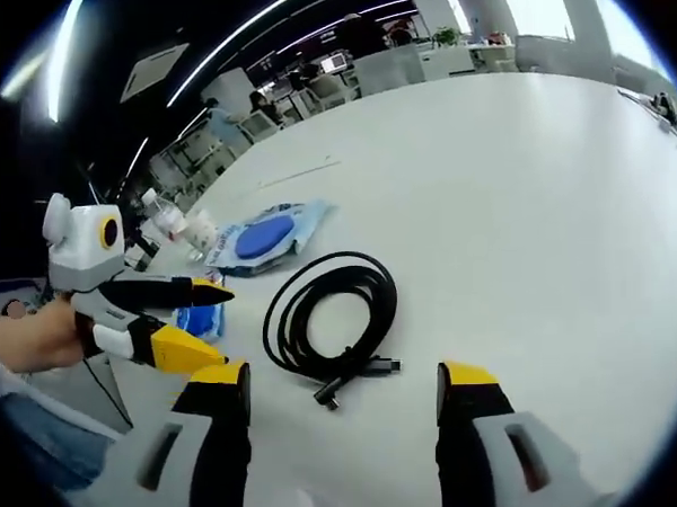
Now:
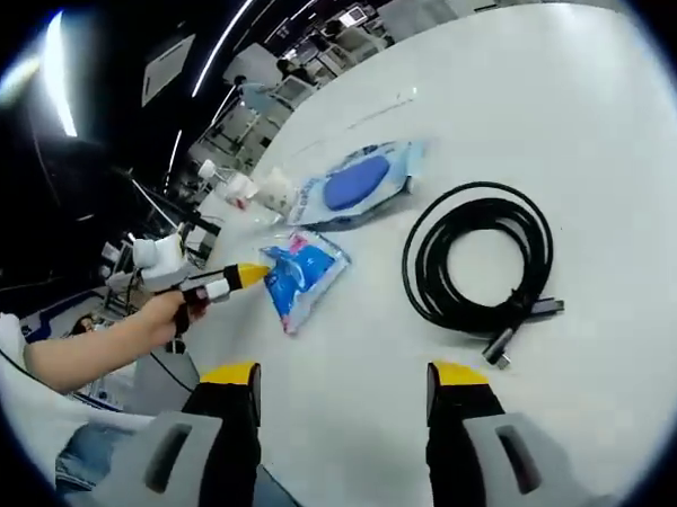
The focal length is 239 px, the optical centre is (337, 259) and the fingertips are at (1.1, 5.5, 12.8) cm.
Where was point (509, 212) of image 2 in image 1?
[368, 279]
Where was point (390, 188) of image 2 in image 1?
[282, 248]
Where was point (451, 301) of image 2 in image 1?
[302, 350]
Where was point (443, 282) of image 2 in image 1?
[301, 334]
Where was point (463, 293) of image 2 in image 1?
[312, 345]
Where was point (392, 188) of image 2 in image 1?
[283, 249]
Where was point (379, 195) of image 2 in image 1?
[274, 252]
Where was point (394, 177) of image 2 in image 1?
[290, 238]
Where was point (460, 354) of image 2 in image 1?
[302, 392]
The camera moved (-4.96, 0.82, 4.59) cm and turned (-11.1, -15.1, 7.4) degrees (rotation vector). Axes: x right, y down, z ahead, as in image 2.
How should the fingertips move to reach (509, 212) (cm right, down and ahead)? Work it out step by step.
In image 1: (368, 279)
Lens distortion: too large to triangulate
Depth by eye: about 13.9 cm
Right of the camera: about 12.5 cm
Down from the camera: about -3.4 cm
From the fingertips = (right, down, depth) - fingertips = (12.5, -3.4, 13.9) - (1.1, 5.5, 12.8) = (11.4, -8.9, 1.1) cm
Would the fingertips close on that exact spot? no
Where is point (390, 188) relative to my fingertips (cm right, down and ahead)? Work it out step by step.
In image 1: (282, 248)
Lens distortion: too large to triangulate
Depth by eye: about 23.2 cm
Right of the camera: about 5.4 cm
Down from the camera: about -7.2 cm
From the fingertips = (right, down, depth) - fingertips = (5.4, -7.2, 23.2) - (1.1, 5.5, 12.8) = (4.3, -12.7, 10.4) cm
Would the fingertips close on that exact spot? no
